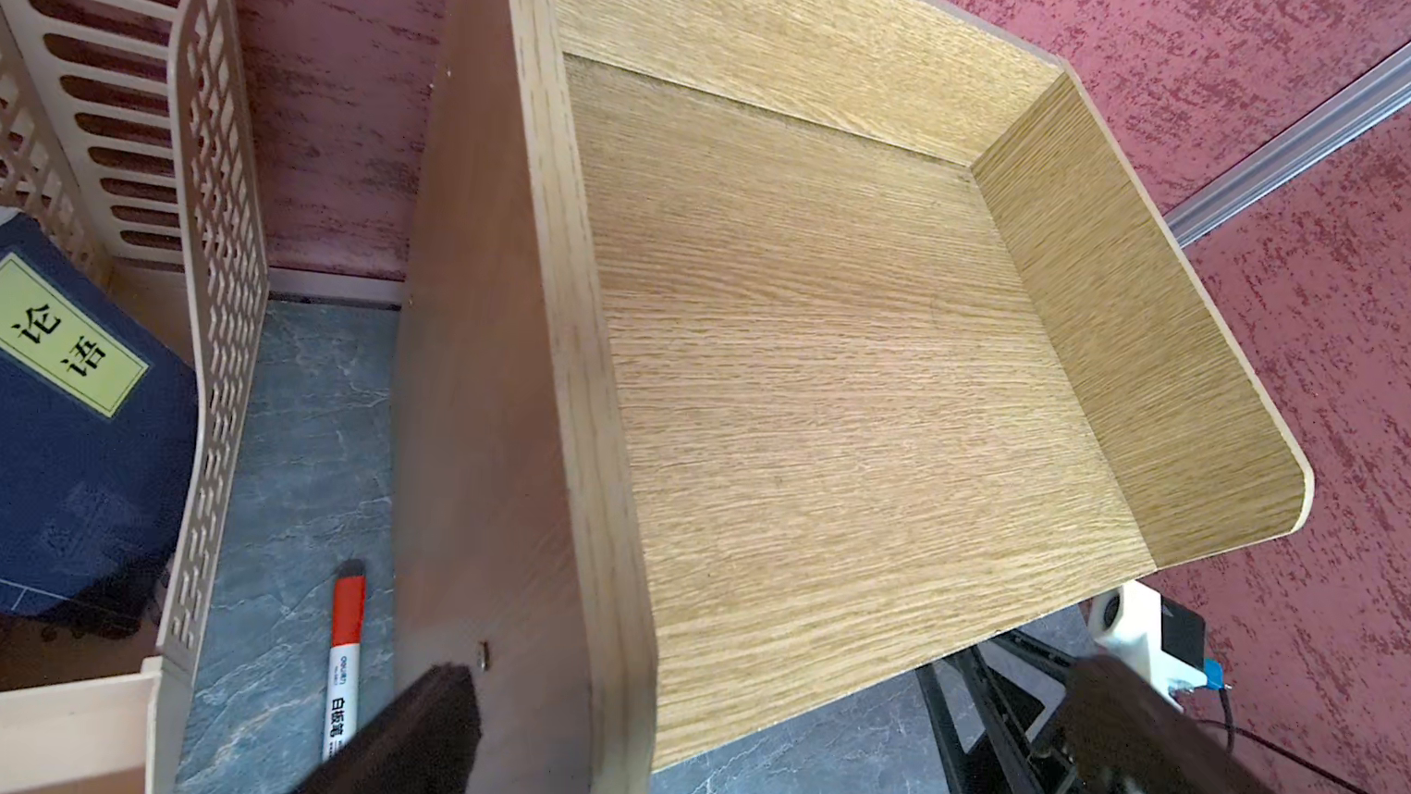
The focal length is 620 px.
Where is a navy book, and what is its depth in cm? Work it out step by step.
Position in the image: (37, 414)
Edge pixels: (45, 233), (45, 619)
Apparent size = 619 - 233 = 386 px
Real size ~ 17.4 cm
Distance = focal length * real size / apparent size = 620 * 17.4 / 386 = 27.9 cm
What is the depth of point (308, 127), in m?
0.396
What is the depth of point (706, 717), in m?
0.174
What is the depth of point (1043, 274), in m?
0.373
